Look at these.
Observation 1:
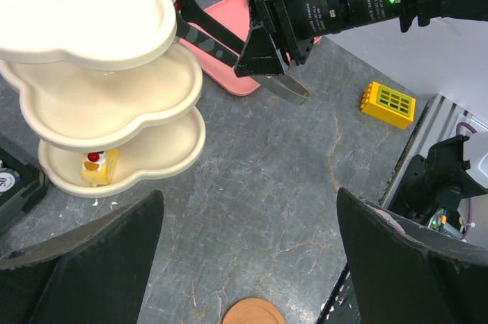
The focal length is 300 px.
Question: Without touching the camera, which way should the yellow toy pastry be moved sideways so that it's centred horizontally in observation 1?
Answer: Right.

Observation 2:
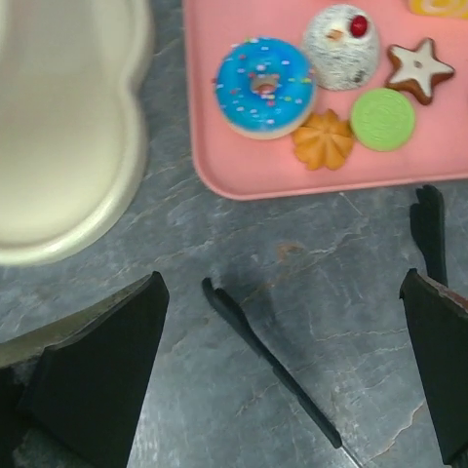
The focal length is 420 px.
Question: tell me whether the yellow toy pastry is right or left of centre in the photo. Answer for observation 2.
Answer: Right.

